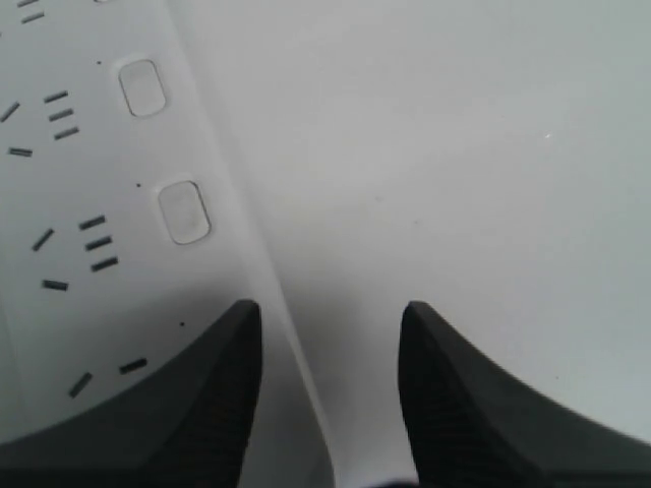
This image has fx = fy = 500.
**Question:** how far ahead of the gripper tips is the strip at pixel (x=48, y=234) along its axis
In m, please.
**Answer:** 0.027 m from the fingertips.

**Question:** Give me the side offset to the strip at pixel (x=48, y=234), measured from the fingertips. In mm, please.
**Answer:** Approximately 76 mm to the left.

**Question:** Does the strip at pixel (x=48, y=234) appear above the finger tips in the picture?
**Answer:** Yes.

